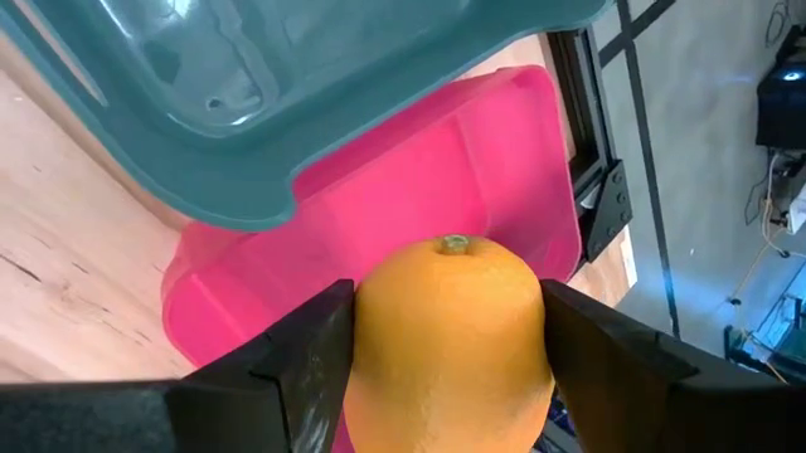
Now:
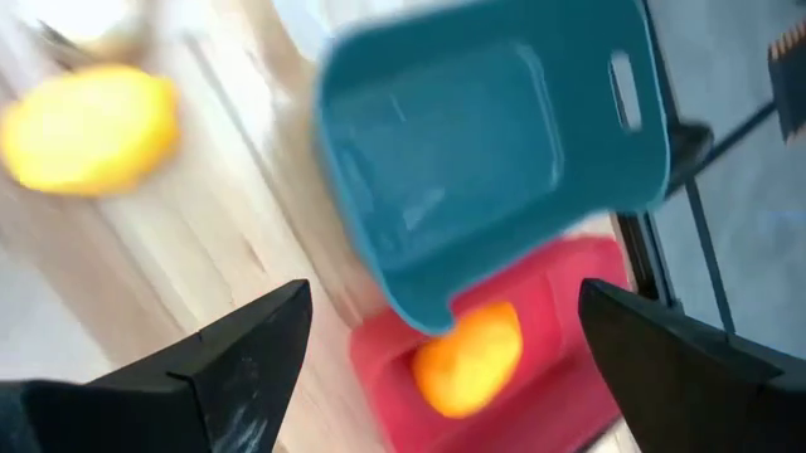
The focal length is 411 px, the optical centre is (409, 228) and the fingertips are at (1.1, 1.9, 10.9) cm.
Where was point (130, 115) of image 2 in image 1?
out of view
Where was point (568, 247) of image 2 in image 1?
[483, 79]
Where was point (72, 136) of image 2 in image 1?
out of view
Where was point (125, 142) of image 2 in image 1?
out of view
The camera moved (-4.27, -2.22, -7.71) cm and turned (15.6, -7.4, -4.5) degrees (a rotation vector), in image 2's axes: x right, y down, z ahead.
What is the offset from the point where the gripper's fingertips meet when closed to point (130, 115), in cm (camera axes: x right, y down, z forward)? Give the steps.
Match in image 1: out of view, so can't triangulate
Depth by eye ≈ 16.8 cm
Right of the camera ≈ -11.6 cm
Down from the camera ≈ -4.7 cm
From the fingertips = (right, down, depth) - fingertips = (-11.6, -4.7, 16.8) - (1.1, 1.9, 10.9) = (-12.7, -6.6, 5.9) cm
Between the fingers? no
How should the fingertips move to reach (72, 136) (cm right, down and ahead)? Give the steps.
Match in image 1: out of view, so can't triangulate
Depth by eye ≈ 15.9 cm
Right of the camera ≈ -13.3 cm
Down from the camera ≈ -3.6 cm
From the fingertips = (right, down, depth) - fingertips = (-13.3, -3.6, 15.9) - (1.1, 1.9, 10.9) = (-14.4, -5.5, 5.0) cm
Between the fingers? no
